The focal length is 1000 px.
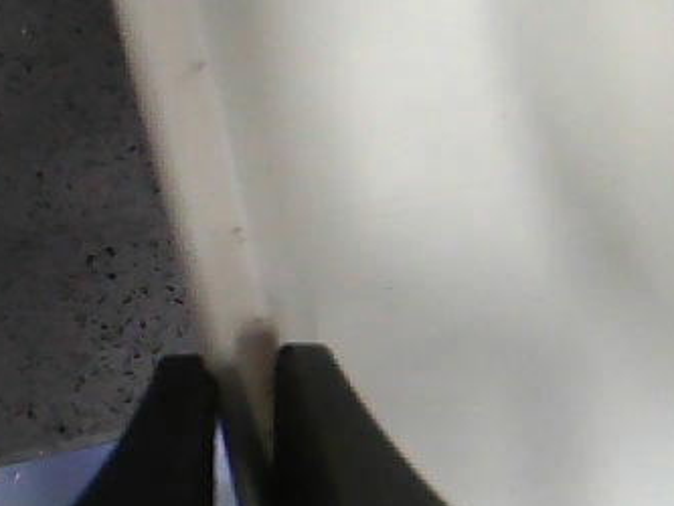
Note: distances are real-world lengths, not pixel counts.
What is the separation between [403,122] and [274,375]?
0.134 ft

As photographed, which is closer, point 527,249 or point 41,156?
point 527,249

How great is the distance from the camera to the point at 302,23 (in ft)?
0.419

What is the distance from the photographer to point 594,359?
5.64 inches

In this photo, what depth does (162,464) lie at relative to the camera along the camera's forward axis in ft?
0.292

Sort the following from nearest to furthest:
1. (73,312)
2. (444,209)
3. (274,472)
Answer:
(274,472) < (444,209) < (73,312)

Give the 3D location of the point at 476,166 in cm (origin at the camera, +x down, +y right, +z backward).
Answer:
(-1.2, 1.9, -13.6)

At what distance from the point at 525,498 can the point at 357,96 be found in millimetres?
59

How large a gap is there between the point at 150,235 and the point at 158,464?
0.564 ft

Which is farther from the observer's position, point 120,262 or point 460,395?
point 120,262

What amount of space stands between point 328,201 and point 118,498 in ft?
0.188

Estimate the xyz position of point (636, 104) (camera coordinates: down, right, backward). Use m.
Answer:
(-0.021, 0.041, -0.141)

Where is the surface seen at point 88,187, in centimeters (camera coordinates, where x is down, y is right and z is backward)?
(-1.7, -6.4, -25.5)

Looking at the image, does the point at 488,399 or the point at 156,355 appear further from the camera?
the point at 156,355

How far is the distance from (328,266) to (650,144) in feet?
0.158

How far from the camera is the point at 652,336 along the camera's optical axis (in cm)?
14.5

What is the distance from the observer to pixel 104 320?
25.1 centimetres

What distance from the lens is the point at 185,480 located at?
8.7cm

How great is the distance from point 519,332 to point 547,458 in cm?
1.8

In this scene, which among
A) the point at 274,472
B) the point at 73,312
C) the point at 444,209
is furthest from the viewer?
the point at 73,312

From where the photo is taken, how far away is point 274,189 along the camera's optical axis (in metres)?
0.129

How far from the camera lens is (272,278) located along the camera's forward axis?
0.428ft

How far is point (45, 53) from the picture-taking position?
258mm
